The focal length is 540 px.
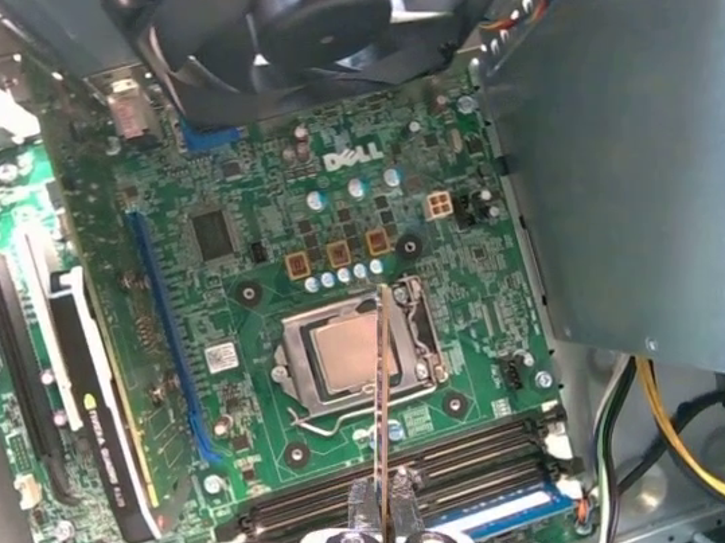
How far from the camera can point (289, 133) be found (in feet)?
0.789

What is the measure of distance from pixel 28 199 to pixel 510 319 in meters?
0.221

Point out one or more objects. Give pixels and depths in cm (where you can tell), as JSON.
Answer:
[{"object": "expansion card", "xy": [94, 381], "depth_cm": 16.0}, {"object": "silver processor", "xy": [346, 356], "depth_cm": 23.4}, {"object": "black fan", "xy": [308, 20], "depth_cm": 13.2}, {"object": "grey power supply box", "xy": [646, 153], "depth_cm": 16.3}, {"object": "blue stick", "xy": [499, 511], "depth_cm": 22.5}, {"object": "ram", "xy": [385, 367]}]

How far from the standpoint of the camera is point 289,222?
0.239 meters

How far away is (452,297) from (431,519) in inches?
3.89

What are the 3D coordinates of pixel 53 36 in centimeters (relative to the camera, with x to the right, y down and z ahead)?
(-9.5, -7.2, 16.3)

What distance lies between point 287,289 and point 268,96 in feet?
0.287

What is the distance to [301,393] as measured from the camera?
23.2 centimetres

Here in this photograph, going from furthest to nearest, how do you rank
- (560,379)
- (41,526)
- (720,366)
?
(560,379) > (41,526) > (720,366)

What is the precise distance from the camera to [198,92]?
16.4cm

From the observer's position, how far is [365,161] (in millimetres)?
244

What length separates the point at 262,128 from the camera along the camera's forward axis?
0.238 meters

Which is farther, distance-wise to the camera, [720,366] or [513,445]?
[513,445]

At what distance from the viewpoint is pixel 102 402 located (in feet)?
0.524

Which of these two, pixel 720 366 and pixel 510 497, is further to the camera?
pixel 510 497

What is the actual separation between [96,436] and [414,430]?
0.136m

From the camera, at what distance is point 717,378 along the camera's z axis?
0.885 ft

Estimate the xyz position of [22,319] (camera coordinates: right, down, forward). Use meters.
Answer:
(-0.143, 0.020, 0.218)
